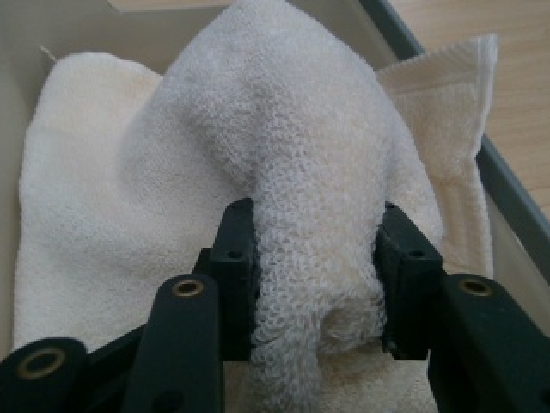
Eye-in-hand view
Comparing how far the grey bin at column 526, row 214 and the top white towel at column 294, row 172 are from the camera, the farther is the grey bin.
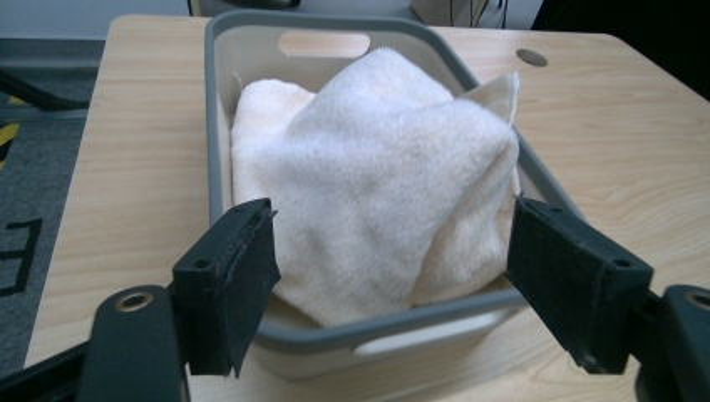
Comparing how far the point at column 94, row 233 and the crumpled white towel at column 377, row 185 are from the camera, the farther is the point at column 94, row 233.
